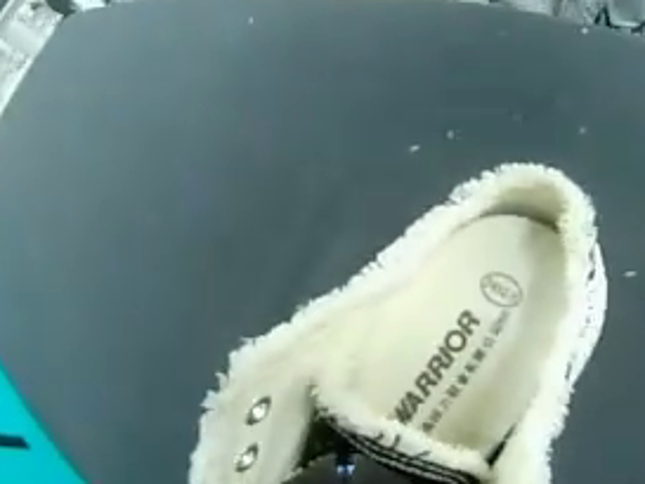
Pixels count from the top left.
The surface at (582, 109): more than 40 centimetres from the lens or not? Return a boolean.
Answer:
False
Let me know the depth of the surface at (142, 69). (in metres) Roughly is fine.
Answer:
0.38 metres.
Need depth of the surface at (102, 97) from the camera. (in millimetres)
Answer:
397 millimetres.
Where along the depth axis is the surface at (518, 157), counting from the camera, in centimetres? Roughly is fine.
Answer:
22 centimetres.
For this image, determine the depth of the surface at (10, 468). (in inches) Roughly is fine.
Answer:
9 inches.
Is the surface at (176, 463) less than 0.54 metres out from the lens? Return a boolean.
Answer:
True
